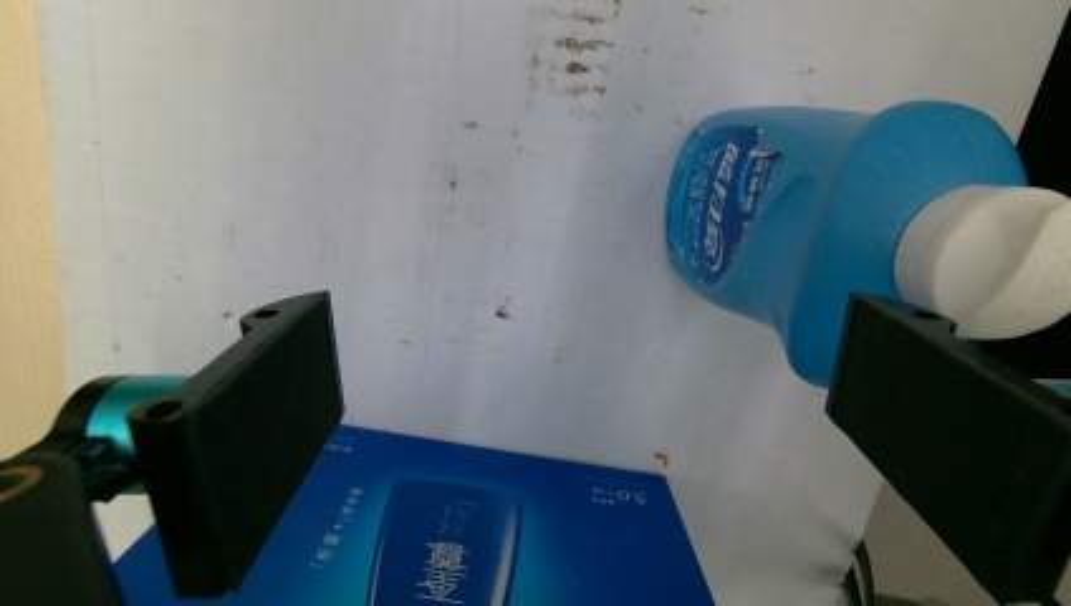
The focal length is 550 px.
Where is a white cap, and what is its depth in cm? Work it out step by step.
Location: (983, 253)
Edges: (982, 188), (982, 337)
Apparent span = 337 − 188 = 149 px
Actual span ≈ 3.1 cm
Distance from the camera = focal length × actual span ÷ apparent span = 550 × 3.1 ÷ 149 = 11.4 cm
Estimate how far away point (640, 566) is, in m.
0.261
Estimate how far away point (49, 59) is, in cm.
27.2
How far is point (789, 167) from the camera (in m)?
0.170
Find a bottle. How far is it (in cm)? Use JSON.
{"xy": [832, 203], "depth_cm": 13.9}
